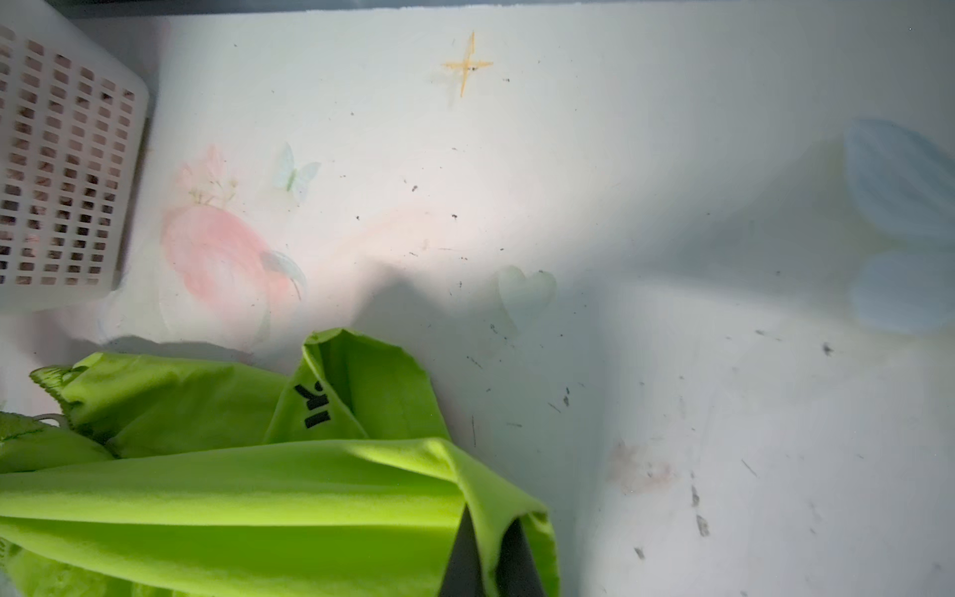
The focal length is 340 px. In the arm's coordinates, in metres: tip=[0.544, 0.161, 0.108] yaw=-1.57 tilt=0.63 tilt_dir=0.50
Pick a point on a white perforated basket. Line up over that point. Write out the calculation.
White perforated basket: at (101, 98)
Going straight down, the gripper lands at: (538, 420)
Offset right in the image ≈ -0.342 m
Offset up in the image ≈ 0.223 m
Image right, in the arm's axes = (cos(yaw), sin(yaw)) = (cos(-1.57), sin(-1.57)) = (0.001, -1.000)
Image up, in the arm's axes = (-sin(yaw), cos(yaw)) = (1.000, 0.001)
Move = offset right · image right + offset up · image up = -0.342 · (0.001, -1.000) + 0.223 · (1.000, 0.001) = (0.223, 0.342) m
New position = tip + move = (0.544, 0.161) + (0.223, 0.342) = (0.767, 0.503) m
Distance to move = √(0.223² + 0.342²) = 0.408 m
Already lined up (within 0.02 m)? 0.408 ≥ 0.02, so no
